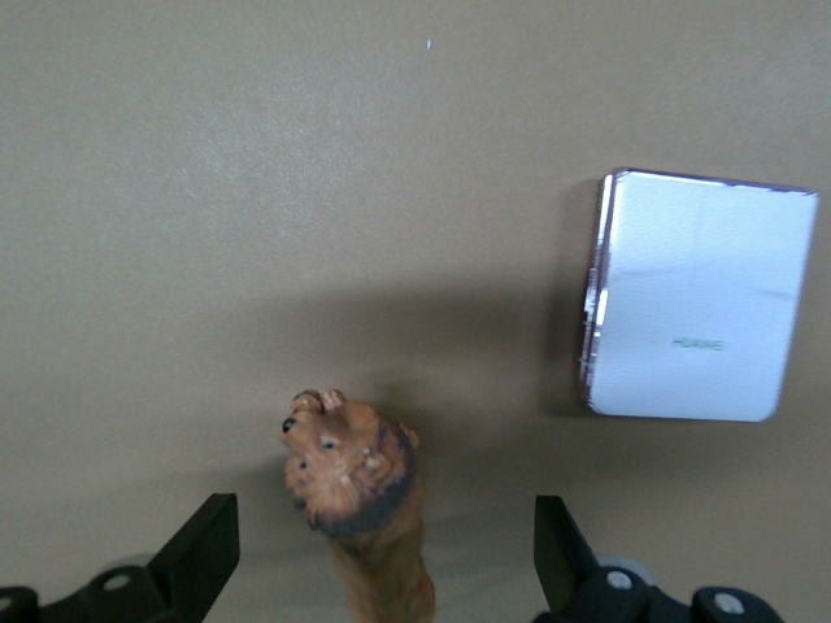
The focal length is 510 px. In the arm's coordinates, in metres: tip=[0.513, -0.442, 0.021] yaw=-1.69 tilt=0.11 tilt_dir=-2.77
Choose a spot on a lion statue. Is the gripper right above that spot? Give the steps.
Lion statue: at (359, 492)
Spot straight below the gripper: (388, 507)
Offset right in the picture ≈ -0.006 m
Offset up in the picture ≈ 0.027 m
Picture right, in the arm's axes = (cos(yaw), sin(yaw)) = (cos(-1.69), sin(-1.69)) = (-0.119, -0.993)
Picture up, in the arm's axes = (-sin(yaw), cos(yaw)) = (0.993, -0.119)
Move = offset right · picture right + offset up · picture up = -0.006 · (-0.119, -0.993) + 0.027 · (0.993, -0.119) = (0.028, 0.003) m
New position = tip + move = (0.513, -0.442) + (0.028, 0.003) = (0.541, -0.439) m
Distance to move = √(0.028² + 0.003²) = 0.028 m
Lined up (within 0.02 m)? 0.028 ≥ 0.02, so no
